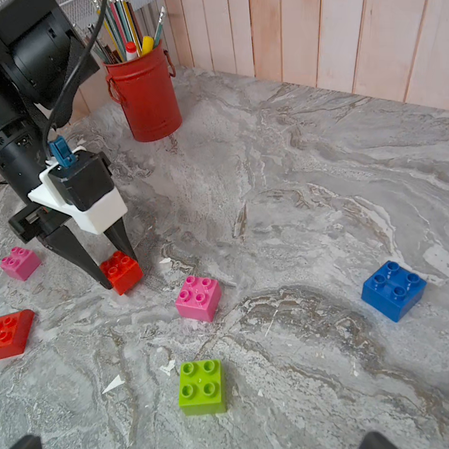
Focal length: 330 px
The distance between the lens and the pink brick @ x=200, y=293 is 30.0 cm.
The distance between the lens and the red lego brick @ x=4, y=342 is 32.6 cm.
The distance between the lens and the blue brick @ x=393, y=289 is 25.3 cm.
